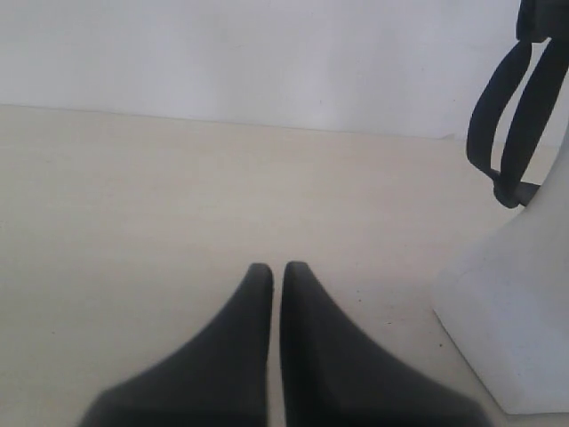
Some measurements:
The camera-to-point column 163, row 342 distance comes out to 30 centimeters.
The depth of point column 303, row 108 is 63 centimeters.
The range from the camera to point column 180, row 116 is 63 centimeters.
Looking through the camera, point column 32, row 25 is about 54 centimeters away.
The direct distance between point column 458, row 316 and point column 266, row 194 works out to 23 centimeters.
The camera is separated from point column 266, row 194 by 48 centimeters.
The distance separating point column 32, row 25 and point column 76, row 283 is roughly 37 centimeters.
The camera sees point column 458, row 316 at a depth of 32 centimeters.
